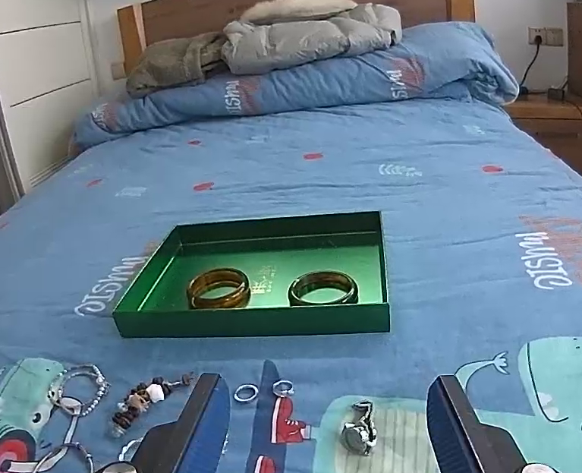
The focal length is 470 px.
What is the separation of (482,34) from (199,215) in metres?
1.401

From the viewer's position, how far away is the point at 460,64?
4.637 ft

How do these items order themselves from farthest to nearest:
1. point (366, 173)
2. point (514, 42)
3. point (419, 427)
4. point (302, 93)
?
point (514, 42) > point (302, 93) > point (366, 173) > point (419, 427)

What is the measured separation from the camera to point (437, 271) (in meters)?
0.534

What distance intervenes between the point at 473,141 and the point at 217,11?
1372 mm

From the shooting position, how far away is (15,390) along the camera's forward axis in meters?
0.448

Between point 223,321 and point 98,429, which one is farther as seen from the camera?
point 223,321

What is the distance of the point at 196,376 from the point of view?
0.430 meters

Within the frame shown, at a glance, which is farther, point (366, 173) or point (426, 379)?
point (366, 173)

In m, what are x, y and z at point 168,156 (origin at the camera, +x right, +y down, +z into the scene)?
(-0.328, -0.214, 1.215)

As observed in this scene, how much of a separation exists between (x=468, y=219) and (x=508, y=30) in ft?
5.222

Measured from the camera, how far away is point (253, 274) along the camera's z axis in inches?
23.14

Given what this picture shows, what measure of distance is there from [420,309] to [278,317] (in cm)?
14.9

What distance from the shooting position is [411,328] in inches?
17.60

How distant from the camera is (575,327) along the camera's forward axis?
39.7cm

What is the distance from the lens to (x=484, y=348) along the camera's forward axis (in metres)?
0.398

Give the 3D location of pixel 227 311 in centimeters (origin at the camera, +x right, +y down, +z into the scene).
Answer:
(-6.5, 7.5, 46.6)

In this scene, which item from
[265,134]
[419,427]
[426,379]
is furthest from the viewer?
[265,134]

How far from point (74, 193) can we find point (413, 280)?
89.9 cm

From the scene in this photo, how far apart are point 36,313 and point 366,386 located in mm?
466

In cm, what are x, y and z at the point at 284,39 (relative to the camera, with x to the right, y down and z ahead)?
(-3.1, -66.2, 147.4)

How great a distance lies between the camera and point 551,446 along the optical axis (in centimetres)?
29.3

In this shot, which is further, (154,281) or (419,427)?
(154,281)
